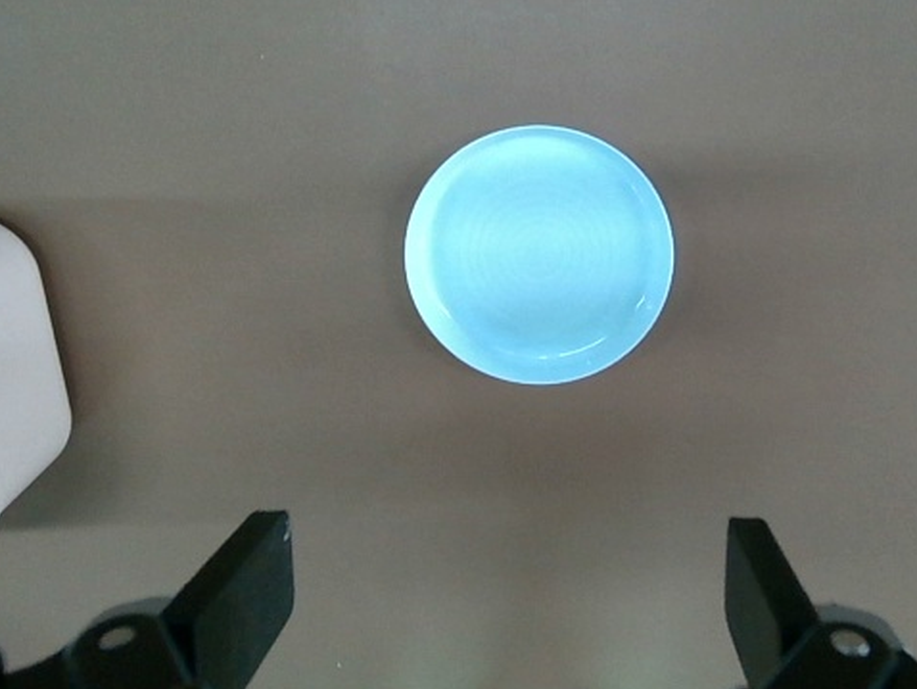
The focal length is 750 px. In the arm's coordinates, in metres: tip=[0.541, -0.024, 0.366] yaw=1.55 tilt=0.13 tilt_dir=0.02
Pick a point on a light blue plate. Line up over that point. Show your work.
Light blue plate: at (541, 250)
Going straight down, the gripper lands at: (540, 221)
Offset right in the image ≈ 0.000 m
Offset up in the image ≈ -0.021 m
Image right, in the arm's axes = (cos(yaw), sin(yaw)) = (cos(1.55), sin(1.55)) = (0.021, 1.000)
Image up, in the arm's axes = (-sin(yaw), cos(yaw)) = (-1.000, 0.021)
Move = offset right × image right + offset up × image up = 0.000 × (0.021, 1.000) + (-0.021) × (-1.000, 0.021) = (0.021, 0.000) m
New position = tip + move = (0.541, -0.024) + (0.021, 0.000) = (0.562, -0.024) m
Length of the move = √(0.021² + 0.000²) = 0.021 m
Lined up before the move (within 0.02 m)? 0.021 ≥ 0.02, so no
